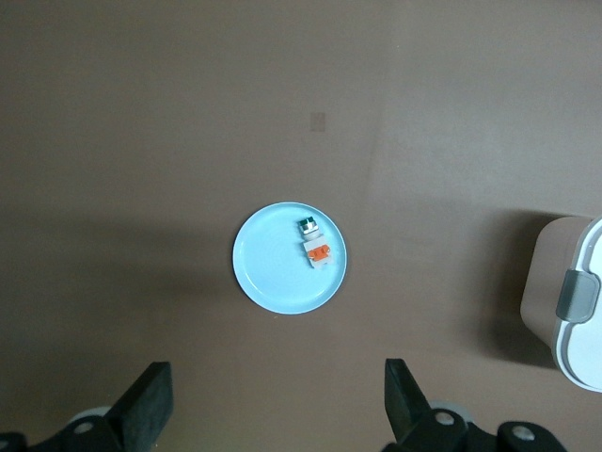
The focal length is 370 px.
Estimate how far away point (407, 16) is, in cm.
55.0
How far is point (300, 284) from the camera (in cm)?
60.7
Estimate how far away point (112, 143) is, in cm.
59.0
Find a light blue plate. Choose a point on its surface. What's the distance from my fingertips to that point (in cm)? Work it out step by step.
Where the fingertips would meet: at (282, 368), depth ≈ 16.4 cm
Light blue plate: at (275, 272), depth ≈ 60.6 cm
Forward = object depth - fingertip depth = 60.6 - 16.4 = 44.2 cm
Right of the fingertips ≈ -3.9 cm
Down from the fingertips ≈ 0.8 cm
Straight-line distance = sqrt(forward^2 + right^2 + down^2) = sqrt(44.2^2 + (-3.9)^2 + 0.8^2) = 44.4 cm
